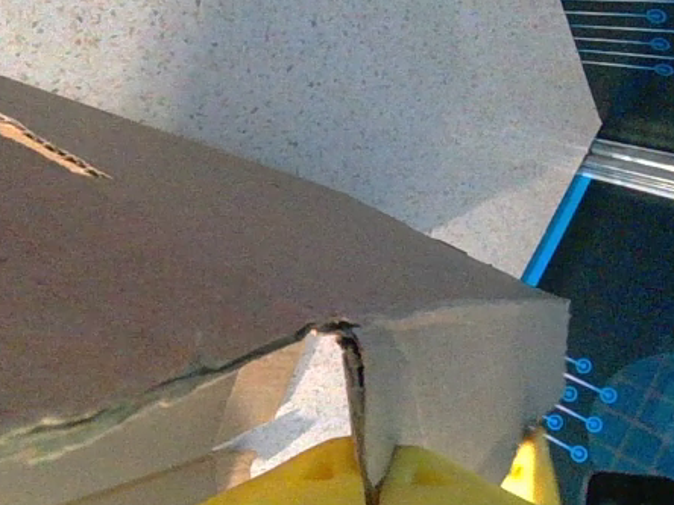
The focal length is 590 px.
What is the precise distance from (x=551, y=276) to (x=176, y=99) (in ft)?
1.85

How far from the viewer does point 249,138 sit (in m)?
0.36

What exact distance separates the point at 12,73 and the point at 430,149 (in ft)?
1.02

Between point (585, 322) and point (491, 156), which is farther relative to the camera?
point (585, 322)

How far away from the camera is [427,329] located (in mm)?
100

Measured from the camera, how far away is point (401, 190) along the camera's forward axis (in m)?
0.47

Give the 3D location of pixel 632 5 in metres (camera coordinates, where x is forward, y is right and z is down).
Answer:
(0.511, 0.262, -0.219)

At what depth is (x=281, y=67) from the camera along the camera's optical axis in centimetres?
35.5

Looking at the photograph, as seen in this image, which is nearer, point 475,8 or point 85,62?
point 85,62

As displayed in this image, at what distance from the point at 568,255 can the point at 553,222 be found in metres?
0.05

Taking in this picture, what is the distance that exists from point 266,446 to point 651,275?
1.605ft

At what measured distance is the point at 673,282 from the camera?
0.65 m

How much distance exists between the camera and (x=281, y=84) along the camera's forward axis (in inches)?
14.14

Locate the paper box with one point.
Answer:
[108, 279]

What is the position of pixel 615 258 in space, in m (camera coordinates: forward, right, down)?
(0.701, 0.339, 0.007)

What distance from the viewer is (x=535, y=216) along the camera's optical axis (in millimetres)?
657

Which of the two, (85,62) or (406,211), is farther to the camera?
(406,211)

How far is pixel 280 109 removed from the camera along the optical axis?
14.38 inches
